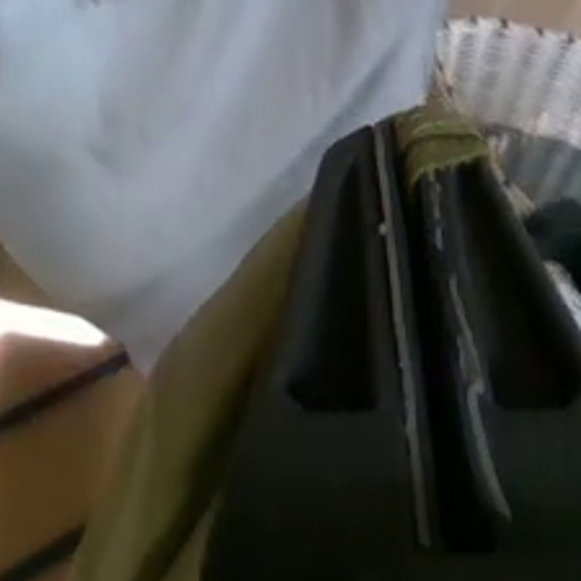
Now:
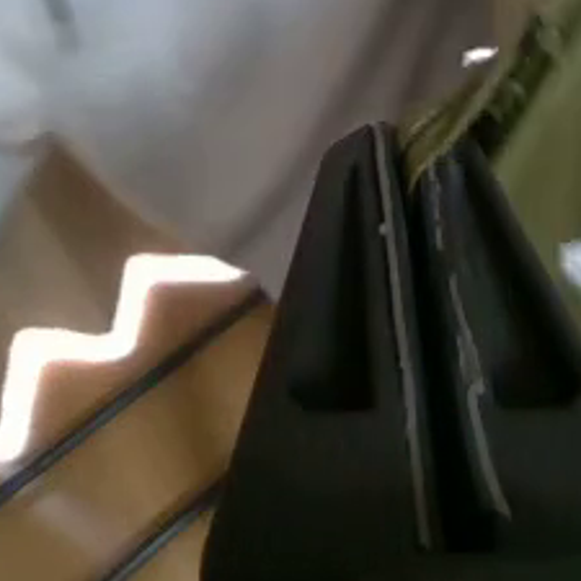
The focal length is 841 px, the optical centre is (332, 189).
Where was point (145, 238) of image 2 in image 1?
[12, 284]
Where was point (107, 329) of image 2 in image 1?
out of view
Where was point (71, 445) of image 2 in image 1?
out of view
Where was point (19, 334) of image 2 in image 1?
out of view
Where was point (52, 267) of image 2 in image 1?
out of view
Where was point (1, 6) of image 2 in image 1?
out of view
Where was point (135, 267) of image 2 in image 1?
out of view
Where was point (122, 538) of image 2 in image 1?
out of view
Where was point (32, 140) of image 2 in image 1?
out of view
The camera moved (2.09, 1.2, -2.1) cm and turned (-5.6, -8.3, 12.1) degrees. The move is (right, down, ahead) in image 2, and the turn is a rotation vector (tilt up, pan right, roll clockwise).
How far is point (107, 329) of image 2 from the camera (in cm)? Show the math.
Same point in image 1: out of view, so can't triangulate
Estimated depth: about 104.0 cm
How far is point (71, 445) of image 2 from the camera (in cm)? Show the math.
Same point in image 1: out of view, so can't triangulate
Estimated depth: about 100.1 cm
